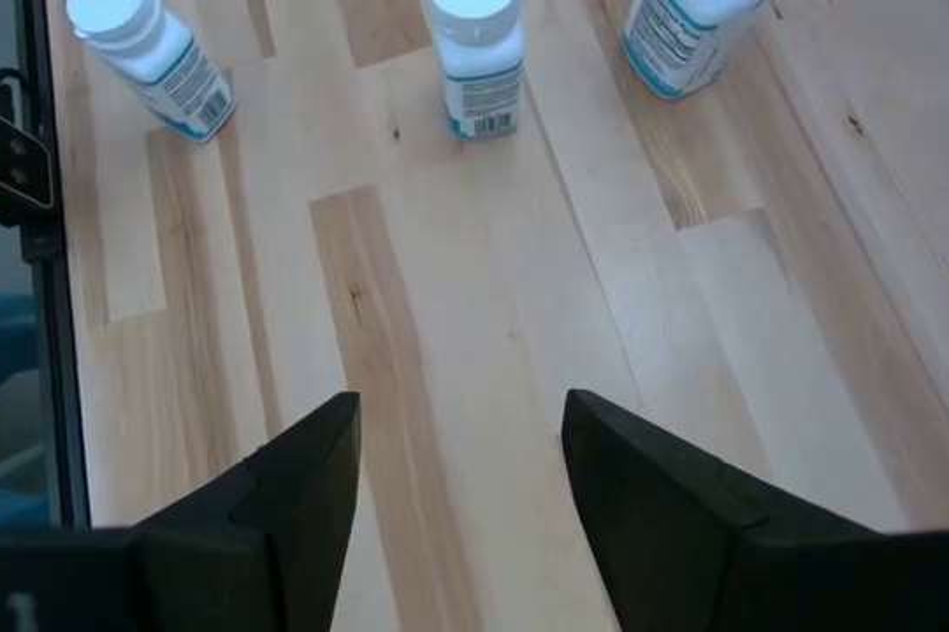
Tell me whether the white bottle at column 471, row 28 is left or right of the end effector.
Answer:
Pretty sure it's right.
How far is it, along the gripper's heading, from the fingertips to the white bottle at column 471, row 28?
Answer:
Something like 16.5 cm.
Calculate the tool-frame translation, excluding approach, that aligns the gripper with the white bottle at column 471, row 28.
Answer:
It's 1.4 cm right and 8.6 cm up in the gripper's frame.
